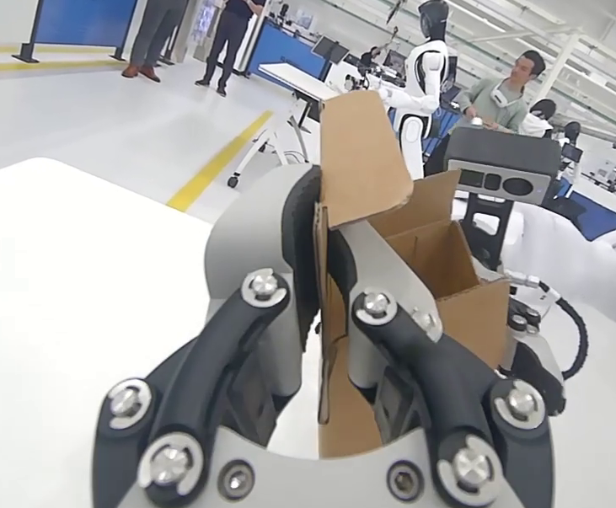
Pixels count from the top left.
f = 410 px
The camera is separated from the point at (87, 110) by 2.49 meters.
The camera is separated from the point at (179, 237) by 0.61 meters.
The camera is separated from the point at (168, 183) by 2.17 meters.
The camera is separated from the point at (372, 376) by 0.09 meters.
